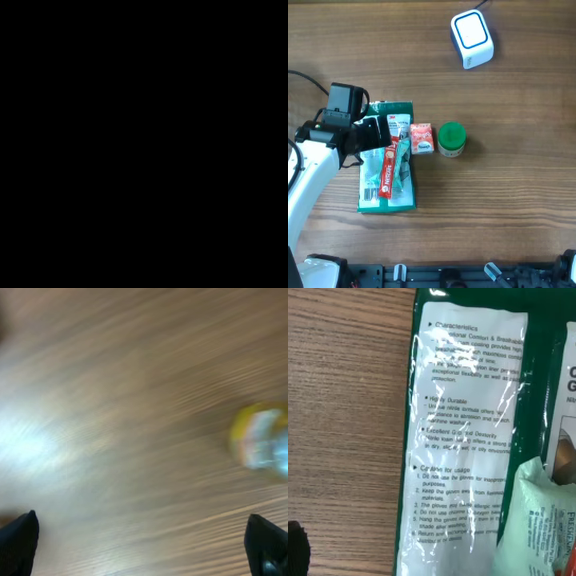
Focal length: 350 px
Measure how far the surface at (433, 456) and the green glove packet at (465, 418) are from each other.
Approximately 24 mm
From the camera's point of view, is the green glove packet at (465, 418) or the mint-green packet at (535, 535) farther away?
The green glove packet
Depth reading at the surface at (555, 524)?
Approximately 131 mm
